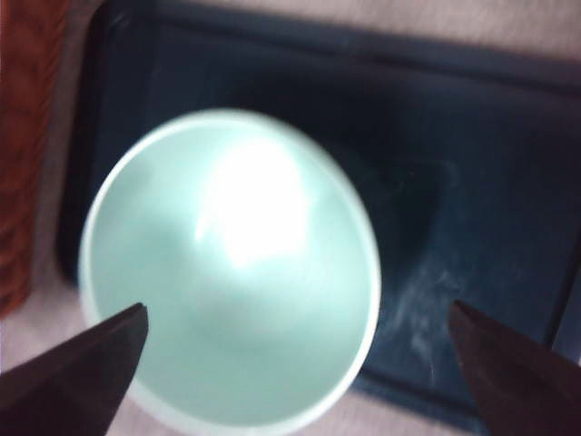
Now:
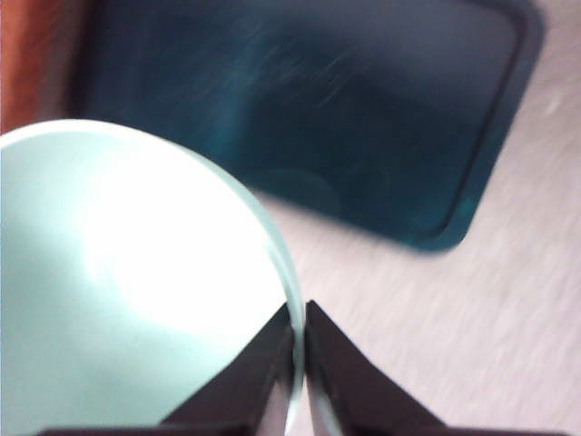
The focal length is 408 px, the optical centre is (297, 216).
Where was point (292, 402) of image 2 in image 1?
moved
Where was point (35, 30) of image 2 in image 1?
[3, 196]
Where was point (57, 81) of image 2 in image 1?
[44, 232]
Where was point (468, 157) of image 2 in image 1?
[548, 303]
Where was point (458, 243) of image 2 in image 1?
hidden
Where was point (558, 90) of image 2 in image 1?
out of view
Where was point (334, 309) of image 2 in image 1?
out of view
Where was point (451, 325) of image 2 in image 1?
out of view
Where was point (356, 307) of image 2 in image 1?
out of view
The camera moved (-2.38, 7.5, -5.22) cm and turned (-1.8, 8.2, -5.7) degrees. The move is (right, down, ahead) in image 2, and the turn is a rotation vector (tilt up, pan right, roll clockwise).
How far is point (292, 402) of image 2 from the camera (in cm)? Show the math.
Same point in image 1: it moved, so can't triangulate
Estimated depth: about 10.6 cm
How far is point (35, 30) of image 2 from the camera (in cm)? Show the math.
Same point in image 1: (3, 196)
Lens distortion: small
With the camera's turn undone = (3, 196) rotated by (1.8, -8.2, 5.7) degrees = (-93, 144)
Disparity in x = -93 - 35 = -128 px
Pixels from centre = -93 - 297 = -390 px
Depth = (focal length * move right - pixels from centre * move ahead) / disparity = (408 * (-2.38) - (-390) * (-5.22)) / (-128) = (-971.04 - 2035.8) / (-128) = -3006.84 / (-128) = 23.5 cm
